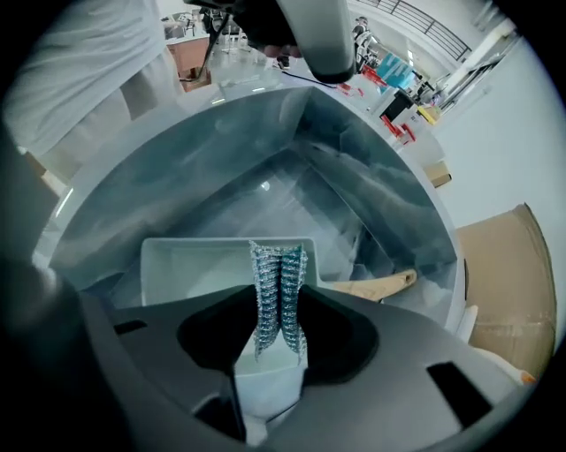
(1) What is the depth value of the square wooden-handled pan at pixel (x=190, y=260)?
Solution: It's about 14.2 cm away.
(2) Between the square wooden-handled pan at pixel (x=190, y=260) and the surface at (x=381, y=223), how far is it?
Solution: Roughly 29.7 cm.
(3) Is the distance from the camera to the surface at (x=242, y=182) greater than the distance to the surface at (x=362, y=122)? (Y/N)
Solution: Y
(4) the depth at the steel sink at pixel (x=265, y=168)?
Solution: 21.0 cm or so.
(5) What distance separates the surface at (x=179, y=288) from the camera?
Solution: 12.9 cm.
